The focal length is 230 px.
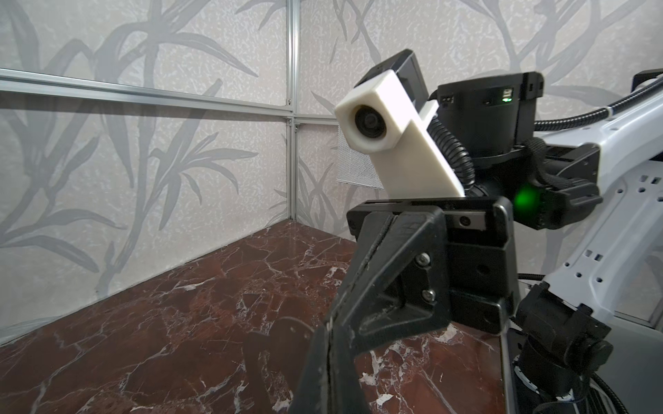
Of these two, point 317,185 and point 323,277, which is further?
point 317,185

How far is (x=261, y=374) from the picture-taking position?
0.36m

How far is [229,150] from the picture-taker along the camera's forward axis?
70.8 centimetres

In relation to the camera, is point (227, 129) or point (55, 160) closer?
point (55, 160)

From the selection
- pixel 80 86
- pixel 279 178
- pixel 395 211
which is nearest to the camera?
pixel 395 211

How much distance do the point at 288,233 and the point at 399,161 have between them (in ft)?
2.31

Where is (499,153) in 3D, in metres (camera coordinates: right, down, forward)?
(0.126, -0.037, 0.173)

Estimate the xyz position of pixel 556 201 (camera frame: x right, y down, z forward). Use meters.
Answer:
(0.177, -0.003, 0.182)

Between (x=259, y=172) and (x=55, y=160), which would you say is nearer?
(x=55, y=160)

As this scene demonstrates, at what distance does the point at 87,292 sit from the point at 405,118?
697 millimetres

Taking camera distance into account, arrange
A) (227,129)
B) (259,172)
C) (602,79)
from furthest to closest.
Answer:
(259,172) > (227,129) > (602,79)

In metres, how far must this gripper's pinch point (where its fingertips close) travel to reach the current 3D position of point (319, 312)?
0.42

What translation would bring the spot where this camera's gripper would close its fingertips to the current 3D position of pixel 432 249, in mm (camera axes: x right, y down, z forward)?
(56, -29, 32)

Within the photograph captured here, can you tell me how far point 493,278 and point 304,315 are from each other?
41.6 centimetres

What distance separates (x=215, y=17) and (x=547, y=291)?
0.88 m

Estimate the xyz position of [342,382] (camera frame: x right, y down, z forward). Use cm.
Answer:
(0.3, 4.6, 6.5)

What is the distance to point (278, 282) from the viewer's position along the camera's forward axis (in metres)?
0.56

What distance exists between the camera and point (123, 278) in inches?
21.20

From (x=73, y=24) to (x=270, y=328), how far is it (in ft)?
2.02

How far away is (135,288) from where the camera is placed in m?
0.52

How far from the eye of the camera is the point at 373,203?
18.1 centimetres

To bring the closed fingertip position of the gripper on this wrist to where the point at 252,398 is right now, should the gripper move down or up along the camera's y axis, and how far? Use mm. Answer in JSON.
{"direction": "down", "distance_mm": 204}

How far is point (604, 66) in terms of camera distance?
466 mm

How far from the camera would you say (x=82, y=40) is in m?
0.42

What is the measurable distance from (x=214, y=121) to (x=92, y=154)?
27.2 centimetres

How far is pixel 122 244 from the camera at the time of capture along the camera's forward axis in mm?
527

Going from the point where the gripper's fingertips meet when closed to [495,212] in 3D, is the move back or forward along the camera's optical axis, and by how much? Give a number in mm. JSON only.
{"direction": "forward", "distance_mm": 26}
